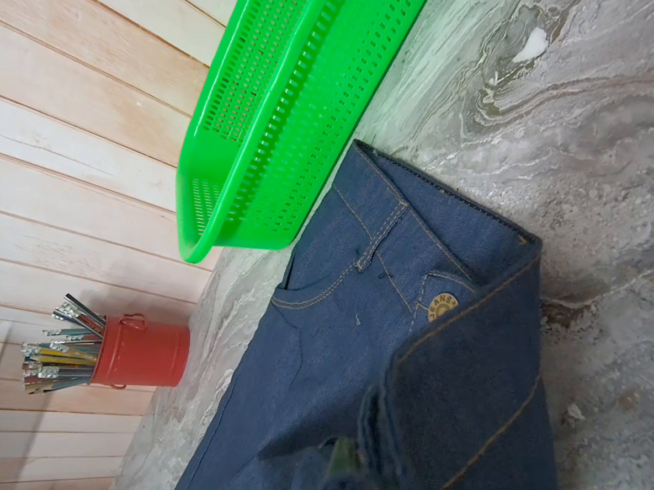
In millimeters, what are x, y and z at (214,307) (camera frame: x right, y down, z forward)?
(-160, 85, 555)

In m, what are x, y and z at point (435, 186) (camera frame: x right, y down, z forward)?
(0.074, -0.037, 0.245)

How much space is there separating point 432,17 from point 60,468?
3.192 feet

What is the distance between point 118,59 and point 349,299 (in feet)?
1.32

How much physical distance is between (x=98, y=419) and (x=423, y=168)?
77.8 centimetres

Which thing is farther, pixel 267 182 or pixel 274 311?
pixel 274 311

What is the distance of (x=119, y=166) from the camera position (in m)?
0.53

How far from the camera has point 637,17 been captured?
16.9cm

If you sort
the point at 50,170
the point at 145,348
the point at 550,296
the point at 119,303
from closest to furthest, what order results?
the point at 550,296
the point at 50,170
the point at 145,348
the point at 119,303

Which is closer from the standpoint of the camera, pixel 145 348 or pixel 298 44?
pixel 298 44

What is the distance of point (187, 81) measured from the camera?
49.8 centimetres

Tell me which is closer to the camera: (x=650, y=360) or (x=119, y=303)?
(x=650, y=360)

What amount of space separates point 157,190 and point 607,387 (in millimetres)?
562

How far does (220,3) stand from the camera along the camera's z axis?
0.47 meters

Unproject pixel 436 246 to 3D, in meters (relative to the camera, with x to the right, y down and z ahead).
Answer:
(0.068, 0.001, 0.225)

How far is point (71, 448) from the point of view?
0.76 metres

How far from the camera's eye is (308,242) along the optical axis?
356 mm

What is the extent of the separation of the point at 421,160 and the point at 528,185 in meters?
0.09

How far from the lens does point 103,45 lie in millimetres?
457

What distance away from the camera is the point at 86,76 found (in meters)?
0.47

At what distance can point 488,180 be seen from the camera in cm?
21.8

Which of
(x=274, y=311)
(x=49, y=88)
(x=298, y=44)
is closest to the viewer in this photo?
(x=298, y=44)

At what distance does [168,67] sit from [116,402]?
57.9 cm
